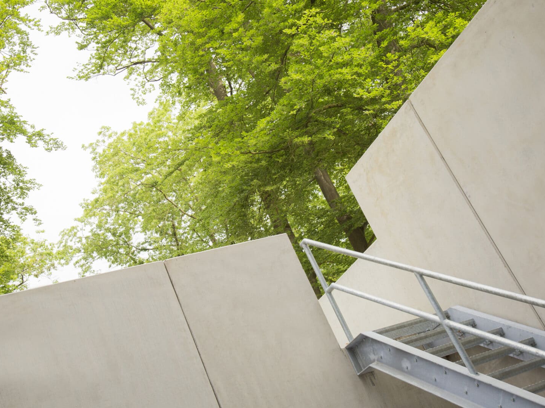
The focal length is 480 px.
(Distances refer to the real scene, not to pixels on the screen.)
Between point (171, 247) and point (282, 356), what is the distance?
14.9 m

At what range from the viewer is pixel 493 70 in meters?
3.84

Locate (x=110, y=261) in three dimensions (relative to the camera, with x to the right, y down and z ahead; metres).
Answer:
(-6.46, 2.30, 19.10)

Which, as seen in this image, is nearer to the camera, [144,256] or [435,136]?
[435,136]

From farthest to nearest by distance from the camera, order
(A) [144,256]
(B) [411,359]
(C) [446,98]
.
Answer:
(A) [144,256], (C) [446,98], (B) [411,359]

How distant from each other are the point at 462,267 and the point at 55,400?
374cm

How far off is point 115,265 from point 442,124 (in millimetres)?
17114

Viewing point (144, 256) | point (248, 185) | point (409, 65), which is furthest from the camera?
point (144, 256)

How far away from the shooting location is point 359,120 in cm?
1012

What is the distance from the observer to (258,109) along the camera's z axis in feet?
39.7

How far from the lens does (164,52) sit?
38.8 feet

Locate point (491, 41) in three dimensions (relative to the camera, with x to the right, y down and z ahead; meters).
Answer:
(1.74, -1.29, 3.82)

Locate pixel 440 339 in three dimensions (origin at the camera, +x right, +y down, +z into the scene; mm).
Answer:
(1478, 1192, 4228)

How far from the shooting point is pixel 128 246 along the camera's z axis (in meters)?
19.2

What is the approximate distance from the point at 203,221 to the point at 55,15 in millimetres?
9411

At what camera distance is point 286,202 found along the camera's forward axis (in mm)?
11789

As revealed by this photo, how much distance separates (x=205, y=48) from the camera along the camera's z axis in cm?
1123

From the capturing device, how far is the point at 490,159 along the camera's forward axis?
4.10m

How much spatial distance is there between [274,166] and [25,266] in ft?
44.2

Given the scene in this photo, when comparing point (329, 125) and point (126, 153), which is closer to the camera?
point (329, 125)

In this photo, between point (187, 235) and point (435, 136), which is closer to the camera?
point (435, 136)

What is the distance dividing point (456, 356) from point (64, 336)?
3.61 metres

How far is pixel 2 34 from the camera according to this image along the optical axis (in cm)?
1438
